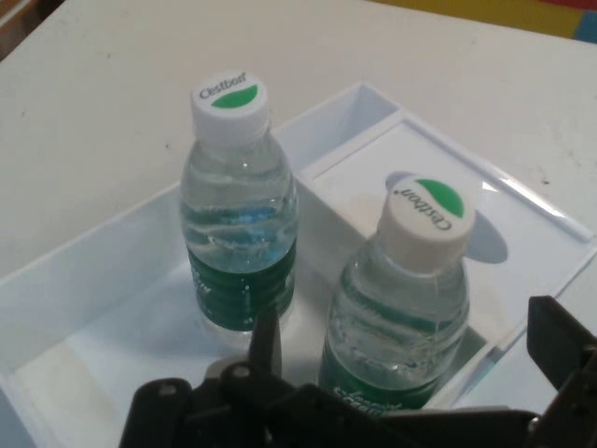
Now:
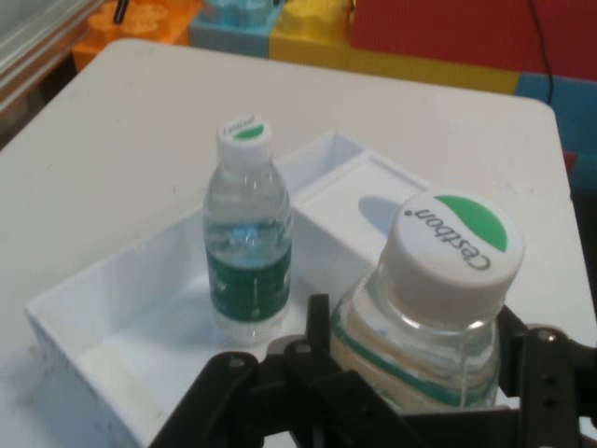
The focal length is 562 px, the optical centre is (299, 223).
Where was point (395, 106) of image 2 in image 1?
[435, 51]
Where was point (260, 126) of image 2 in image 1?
[253, 88]
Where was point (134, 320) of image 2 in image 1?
[104, 314]
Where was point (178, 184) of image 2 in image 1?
[170, 140]
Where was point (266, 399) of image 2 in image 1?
moved
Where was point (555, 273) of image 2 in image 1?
out of view
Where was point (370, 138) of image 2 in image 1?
[403, 90]
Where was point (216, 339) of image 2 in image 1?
[203, 342]
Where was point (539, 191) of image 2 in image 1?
out of view
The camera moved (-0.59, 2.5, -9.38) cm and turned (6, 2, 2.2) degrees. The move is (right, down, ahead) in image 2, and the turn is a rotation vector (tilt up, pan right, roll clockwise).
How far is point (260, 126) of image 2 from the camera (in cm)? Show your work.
Match in image 1: (253, 88)
Lens distortion: small
With the camera's turn undone = (253, 88) rotated by (-6, -2, -2.2) degrees = (230, 151)
Shift in x = 230 - 260 = -30 px
Pixels from centre = 230 - 299 = -69 px
Depth = (focal length × move right - pixels from centre × move ahead) / shift = (562 × (-0.59) - (-69) × (-9.38)) / (-30) = (-331.58 - 647.22) / (-30) = -978.8 / (-30) = 32.6 cm
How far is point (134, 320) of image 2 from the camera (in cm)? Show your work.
Match in image 1: (104, 314)
Lens distortion: small
With the camera's turn undone = (104, 314) rotated by (-6, -2, -2.2) degrees = (82, 385)
Shift in y = 385 - 320 = 65 px
Pixels from centre = 385 - 223 = 162 px
Depth = (focal length × move down - pixels from centre × move ahead) / shift = (562 × 2.5 - 162 × (-9.38)) / 65 = (1405 - (-1519.56)) / 65 = 2924.56 / 65 = 45.0 cm
